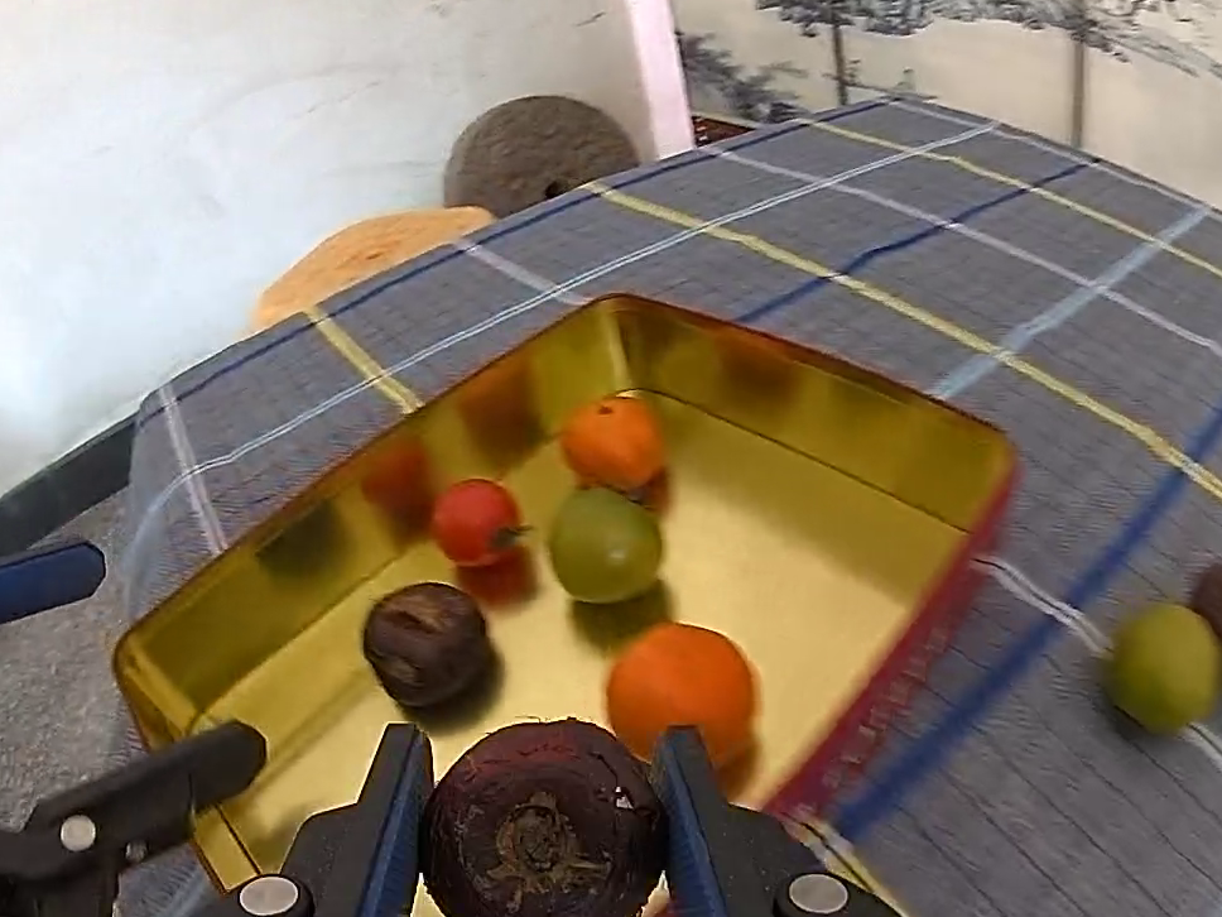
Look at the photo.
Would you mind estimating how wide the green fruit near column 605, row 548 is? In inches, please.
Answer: ~1.4 inches.
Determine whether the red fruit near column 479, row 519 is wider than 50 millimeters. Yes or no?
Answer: No.
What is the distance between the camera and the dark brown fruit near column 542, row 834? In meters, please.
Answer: ~0.098 meters.
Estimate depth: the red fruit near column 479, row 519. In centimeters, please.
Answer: ~25.9 centimeters.
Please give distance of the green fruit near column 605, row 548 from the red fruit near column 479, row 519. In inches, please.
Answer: ~1.9 inches.
